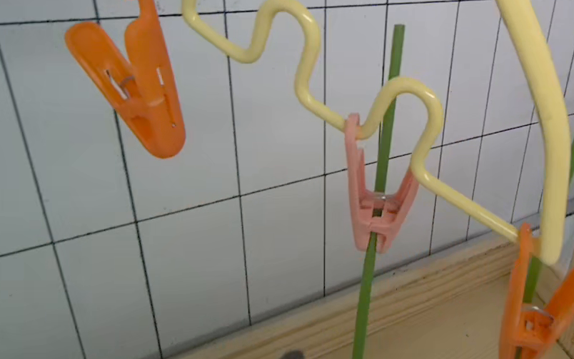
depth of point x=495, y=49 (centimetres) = 47.0
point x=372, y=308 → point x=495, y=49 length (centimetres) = 27.6
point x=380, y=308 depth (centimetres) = 47.5
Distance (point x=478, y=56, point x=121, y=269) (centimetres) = 37.0
